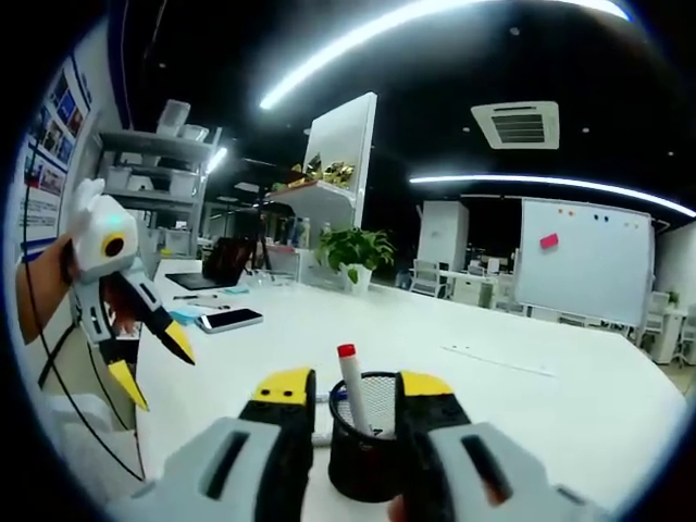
Which lies at a shorter distance from the camera: pixel 489,278 or pixel 272,85? Pixel 272,85.
Does the gap between the lens and pixel 418,206 exceed 10 m? No.
Has pixel 491,344 got more than 1 m of space between it and the camera? No.
i need the depth for pixel 189,174 I'd estimate 1.68 m.
Between pixel 189,174 and pixel 398,120, what's the distance? Best guess: 2.55 m.
For pixel 421,402 and pixel 398,120, whose distance to the camera is larger? Pixel 398,120 is the farther one.
